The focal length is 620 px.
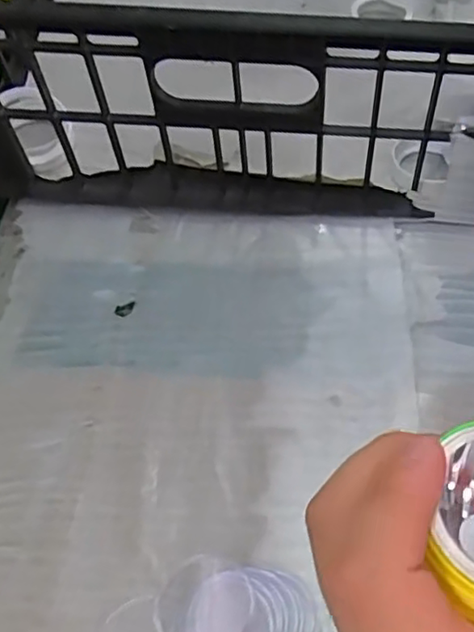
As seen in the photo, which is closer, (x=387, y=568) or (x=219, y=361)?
(x=387, y=568)

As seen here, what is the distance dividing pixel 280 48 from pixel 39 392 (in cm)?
22.3

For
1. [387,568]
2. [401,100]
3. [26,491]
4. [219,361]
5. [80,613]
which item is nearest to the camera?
[387,568]

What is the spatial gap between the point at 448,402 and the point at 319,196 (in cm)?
16.4

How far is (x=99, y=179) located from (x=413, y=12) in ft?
1.001

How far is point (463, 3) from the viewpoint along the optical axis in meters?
0.546

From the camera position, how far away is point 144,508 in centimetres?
31.6

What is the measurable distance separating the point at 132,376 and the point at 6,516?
9.3 centimetres

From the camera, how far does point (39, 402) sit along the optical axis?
1.161 ft

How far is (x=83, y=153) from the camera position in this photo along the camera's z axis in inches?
18.52

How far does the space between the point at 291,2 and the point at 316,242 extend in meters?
0.293

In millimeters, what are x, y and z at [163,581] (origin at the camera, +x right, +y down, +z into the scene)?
(-33, 124, 293)

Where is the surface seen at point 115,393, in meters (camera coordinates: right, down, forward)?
(-0.065, 0.043, 0.353)

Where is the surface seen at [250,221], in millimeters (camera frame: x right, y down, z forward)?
(11, -62, 422)

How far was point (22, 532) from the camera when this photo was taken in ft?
1.019

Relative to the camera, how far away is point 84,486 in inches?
12.69

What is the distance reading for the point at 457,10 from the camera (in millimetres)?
547

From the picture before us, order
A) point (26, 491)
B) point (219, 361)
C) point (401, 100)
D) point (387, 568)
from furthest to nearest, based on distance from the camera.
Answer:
point (401, 100)
point (219, 361)
point (26, 491)
point (387, 568)

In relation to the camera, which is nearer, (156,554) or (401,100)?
(156,554)

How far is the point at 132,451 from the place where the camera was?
1.096ft

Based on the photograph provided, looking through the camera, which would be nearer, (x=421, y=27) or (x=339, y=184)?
(x=421, y=27)

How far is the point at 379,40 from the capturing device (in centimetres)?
30.9

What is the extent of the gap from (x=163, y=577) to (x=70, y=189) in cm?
26.3
